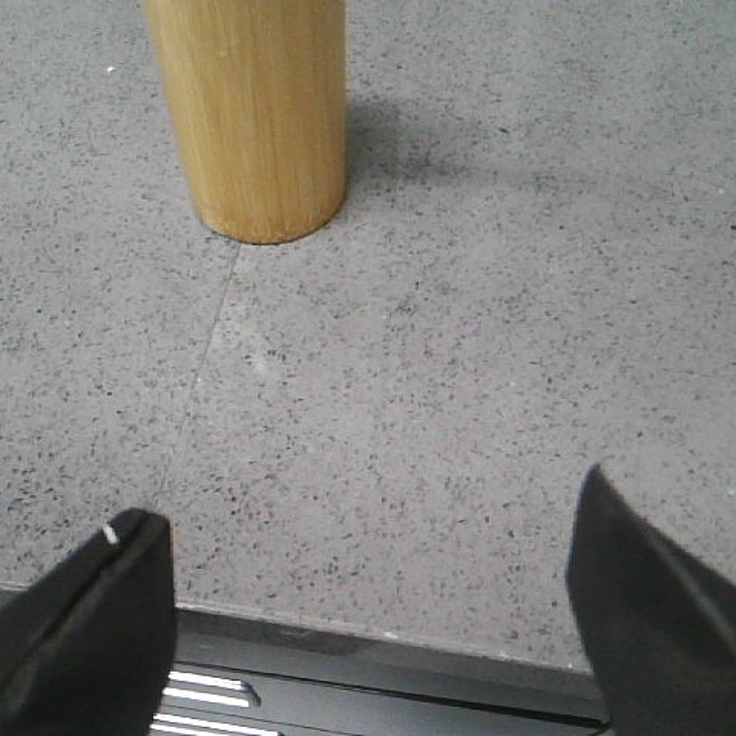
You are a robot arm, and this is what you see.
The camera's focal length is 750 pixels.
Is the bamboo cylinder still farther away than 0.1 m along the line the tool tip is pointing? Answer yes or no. yes
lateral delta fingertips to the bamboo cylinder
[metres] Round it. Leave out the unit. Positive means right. -0.04
